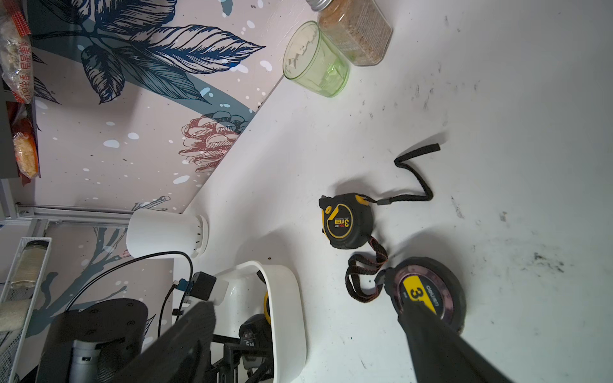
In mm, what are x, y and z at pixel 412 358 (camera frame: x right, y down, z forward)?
(42, 65, 87)

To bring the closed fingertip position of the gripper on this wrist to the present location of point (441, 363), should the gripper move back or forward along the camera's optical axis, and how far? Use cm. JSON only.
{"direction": "back", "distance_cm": 2.7}

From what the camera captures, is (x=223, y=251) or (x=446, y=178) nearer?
(x=446, y=178)

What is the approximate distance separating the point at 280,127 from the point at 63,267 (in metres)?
0.808

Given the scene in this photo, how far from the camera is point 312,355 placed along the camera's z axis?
0.972 feet

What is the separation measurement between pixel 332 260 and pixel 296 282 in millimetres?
74

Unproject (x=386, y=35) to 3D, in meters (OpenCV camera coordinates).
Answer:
(0.101, -0.184, 0.275)

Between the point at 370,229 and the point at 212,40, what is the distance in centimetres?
45.4

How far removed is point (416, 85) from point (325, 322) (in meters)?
0.303

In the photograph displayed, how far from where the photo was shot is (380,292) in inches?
9.39

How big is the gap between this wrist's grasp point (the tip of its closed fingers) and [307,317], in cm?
25.1

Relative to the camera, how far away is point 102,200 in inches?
28.62

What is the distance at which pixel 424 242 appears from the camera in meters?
0.222

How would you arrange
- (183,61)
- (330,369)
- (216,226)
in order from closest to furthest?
(330,369) → (183,61) → (216,226)

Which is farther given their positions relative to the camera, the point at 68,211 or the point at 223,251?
the point at 68,211

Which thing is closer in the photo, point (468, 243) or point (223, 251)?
point (468, 243)

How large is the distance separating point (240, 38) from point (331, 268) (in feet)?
1.470

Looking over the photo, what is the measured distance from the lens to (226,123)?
1.936 ft

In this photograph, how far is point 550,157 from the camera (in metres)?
0.168

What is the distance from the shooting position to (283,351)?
26.1 centimetres

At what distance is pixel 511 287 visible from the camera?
0.173 m

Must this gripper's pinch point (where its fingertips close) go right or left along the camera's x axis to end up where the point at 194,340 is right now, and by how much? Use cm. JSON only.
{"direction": "left", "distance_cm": 4.4}

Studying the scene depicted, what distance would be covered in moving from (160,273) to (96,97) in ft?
2.003

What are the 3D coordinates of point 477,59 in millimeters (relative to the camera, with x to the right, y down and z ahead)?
(168, -120, 212)

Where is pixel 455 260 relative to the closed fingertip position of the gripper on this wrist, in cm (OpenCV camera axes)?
(13.8, 1.2, 10.6)

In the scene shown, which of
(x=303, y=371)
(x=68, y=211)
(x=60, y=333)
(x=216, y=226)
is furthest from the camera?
(x=68, y=211)

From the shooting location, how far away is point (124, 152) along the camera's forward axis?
597mm
